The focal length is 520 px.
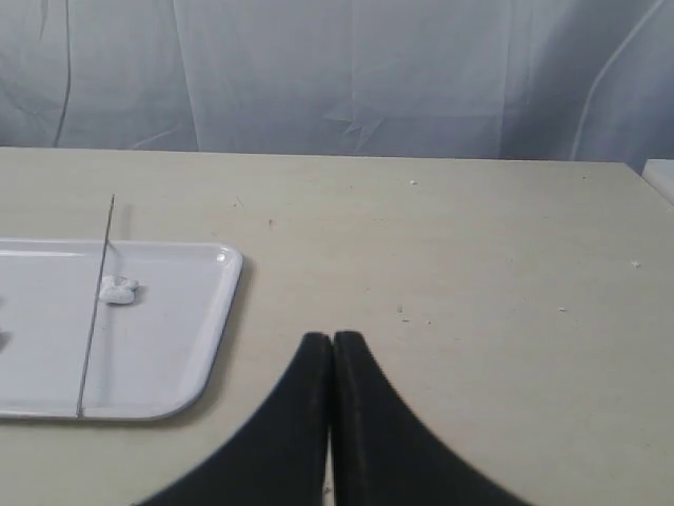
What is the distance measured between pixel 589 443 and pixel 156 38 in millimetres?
686

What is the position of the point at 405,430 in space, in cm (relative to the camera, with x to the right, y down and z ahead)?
(1.0, 3.0, 7.7)

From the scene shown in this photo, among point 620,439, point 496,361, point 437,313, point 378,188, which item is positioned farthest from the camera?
point 378,188

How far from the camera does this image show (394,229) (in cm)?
52.2

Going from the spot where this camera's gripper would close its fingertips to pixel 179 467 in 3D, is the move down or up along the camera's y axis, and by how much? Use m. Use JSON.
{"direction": "down", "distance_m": 0.100}

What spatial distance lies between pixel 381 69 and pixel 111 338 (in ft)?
1.61

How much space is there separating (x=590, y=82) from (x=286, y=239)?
1.497ft

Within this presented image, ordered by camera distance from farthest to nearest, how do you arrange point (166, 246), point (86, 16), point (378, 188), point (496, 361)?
point (86, 16) > point (378, 188) > point (166, 246) > point (496, 361)

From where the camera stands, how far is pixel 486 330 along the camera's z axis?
394 mm

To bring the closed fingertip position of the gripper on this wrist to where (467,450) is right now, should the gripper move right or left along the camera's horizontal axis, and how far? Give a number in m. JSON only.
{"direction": "right", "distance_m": 0.077}

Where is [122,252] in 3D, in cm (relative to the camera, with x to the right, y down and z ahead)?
(-19.3, 1.9, 47.4)

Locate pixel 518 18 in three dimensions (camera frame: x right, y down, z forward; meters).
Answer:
(0.225, -0.261, 0.642)

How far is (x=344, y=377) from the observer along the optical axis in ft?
0.31

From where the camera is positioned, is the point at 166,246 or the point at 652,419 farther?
the point at 166,246

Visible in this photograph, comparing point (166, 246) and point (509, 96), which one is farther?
point (509, 96)

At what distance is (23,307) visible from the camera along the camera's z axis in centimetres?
40.3

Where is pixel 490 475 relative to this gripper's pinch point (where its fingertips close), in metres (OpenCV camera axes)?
(0.087, 0.104, 0.172)

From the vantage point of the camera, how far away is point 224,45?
70.6 centimetres

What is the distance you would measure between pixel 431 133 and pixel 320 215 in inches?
10.82

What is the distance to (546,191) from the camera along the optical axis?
1.952 feet

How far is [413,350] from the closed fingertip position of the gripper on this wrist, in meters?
0.27

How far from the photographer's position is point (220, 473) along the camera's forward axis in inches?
2.55

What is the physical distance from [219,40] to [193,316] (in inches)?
17.51

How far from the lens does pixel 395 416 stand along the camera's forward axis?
0.08 meters

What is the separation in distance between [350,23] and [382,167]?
0.19 metres

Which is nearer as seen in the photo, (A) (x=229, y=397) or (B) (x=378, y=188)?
(A) (x=229, y=397)

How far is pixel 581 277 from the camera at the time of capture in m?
0.45
